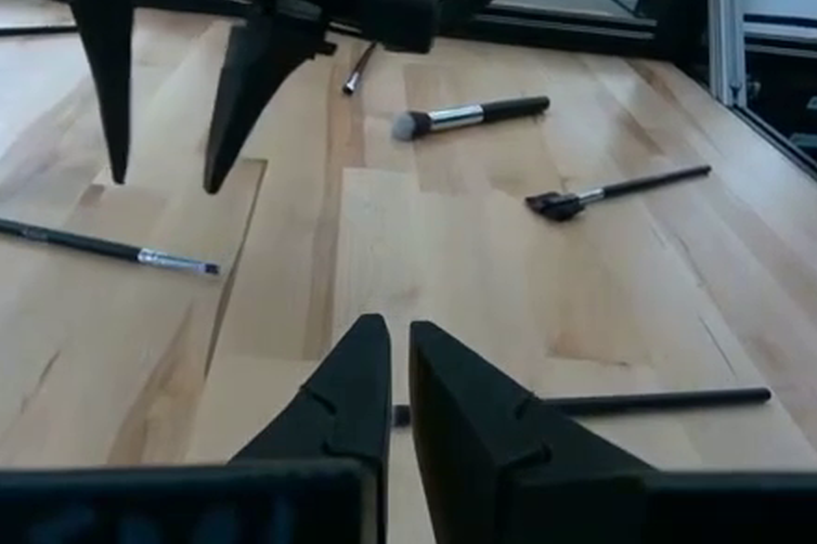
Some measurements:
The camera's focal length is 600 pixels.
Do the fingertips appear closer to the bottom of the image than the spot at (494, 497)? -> No
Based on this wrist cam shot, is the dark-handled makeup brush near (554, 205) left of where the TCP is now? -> No
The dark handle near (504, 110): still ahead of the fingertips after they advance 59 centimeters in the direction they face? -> No
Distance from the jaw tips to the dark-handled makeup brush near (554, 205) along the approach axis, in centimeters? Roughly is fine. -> 22 centimeters
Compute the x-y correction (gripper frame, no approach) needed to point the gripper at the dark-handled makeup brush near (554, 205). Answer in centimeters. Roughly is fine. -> 10 centimeters right and 4 centimeters down
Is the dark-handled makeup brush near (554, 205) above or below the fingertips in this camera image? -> Above
